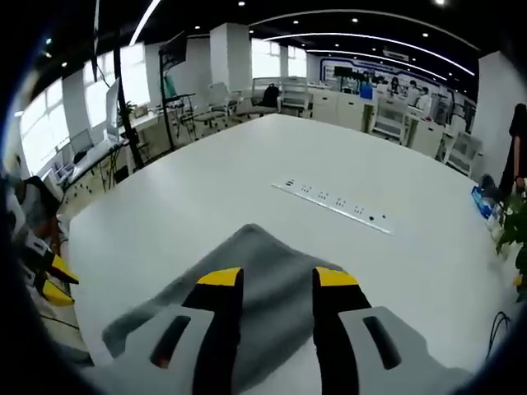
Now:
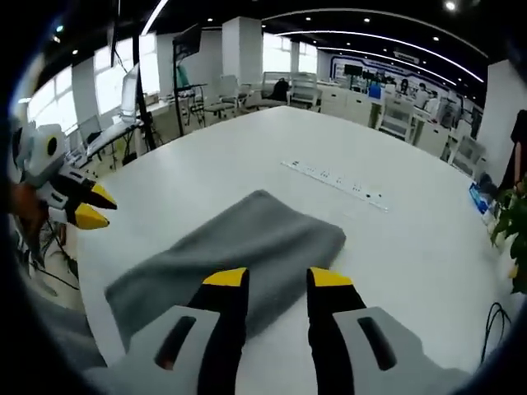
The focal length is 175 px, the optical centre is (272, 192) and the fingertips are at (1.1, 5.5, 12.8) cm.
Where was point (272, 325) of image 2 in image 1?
[274, 373]
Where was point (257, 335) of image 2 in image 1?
[261, 382]
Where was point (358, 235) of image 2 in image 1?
[363, 265]
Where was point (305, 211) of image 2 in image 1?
[301, 248]
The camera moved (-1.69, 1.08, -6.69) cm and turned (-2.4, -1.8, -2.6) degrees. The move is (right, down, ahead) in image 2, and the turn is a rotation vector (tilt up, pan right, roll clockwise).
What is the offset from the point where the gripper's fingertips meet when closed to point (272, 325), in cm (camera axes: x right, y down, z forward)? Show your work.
Same point in image 1: (274, 373)
Lens distortion: too large to triangulate
Depth by eye ≈ 19.2 cm
Right of the camera ≈ 0.1 cm
Down from the camera ≈ 18.7 cm
Offset = (right, down, depth) - fingertips = (0.1, 18.7, 19.2) - (1.1, 5.5, 12.8) = (-1.0, 13.2, 6.4) cm
Would closing now pinch that exact spot? no
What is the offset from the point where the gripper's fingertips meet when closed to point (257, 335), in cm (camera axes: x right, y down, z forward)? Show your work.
Same point in image 1: (261, 382)
Lens distortion: too large to triangulate
Depth by eye ≈ 17.9 cm
Right of the camera ≈ -2.1 cm
Down from the camera ≈ 19.8 cm
Offset = (right, down, depth) - fingertips = (-2.1, 19.8, 17.9) - (1.1, 5.5, 12.8) = (-3.2, 14.3, 5.1) cm
Would closing now pinch that exact spot? no
